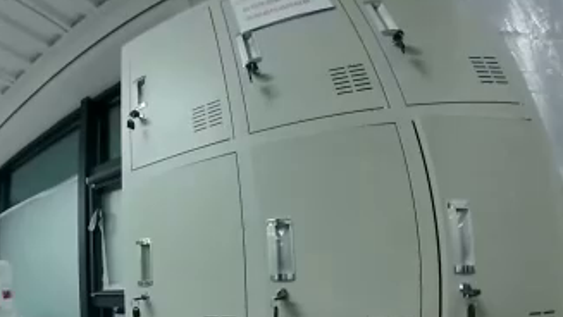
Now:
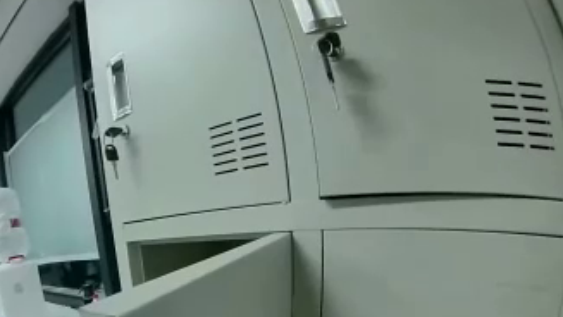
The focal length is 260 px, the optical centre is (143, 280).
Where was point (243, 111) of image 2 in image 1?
[226, 313]
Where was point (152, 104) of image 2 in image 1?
[167, 284]
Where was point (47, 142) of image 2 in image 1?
[41, 216]
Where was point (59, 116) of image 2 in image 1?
[57, 197]
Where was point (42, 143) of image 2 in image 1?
[36, 216]
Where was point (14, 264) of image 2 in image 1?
out of view
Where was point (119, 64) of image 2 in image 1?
[146, 245]
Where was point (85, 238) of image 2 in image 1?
[69, 315]
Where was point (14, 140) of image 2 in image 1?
[8, 204]
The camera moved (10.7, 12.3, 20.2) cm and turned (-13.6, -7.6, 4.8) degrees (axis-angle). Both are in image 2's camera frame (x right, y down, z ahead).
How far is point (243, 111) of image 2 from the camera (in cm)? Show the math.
Match in image 1: (226, 313)
Lens distortion: too large to triangulate
Depth: about 24.7 cm
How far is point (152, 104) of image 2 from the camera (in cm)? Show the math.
Match in image 1: (167, 284)
Lens distortion: too large to triangulate
Depth: about 32.4 cm
